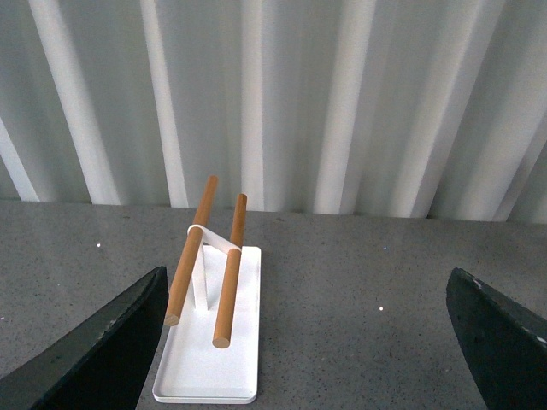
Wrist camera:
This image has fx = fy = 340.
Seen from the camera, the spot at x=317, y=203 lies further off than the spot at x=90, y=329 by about 24.4 inches.
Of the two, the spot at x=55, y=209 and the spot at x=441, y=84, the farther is the spot at x=55, y=209.
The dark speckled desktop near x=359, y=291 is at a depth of 19.9 inches.
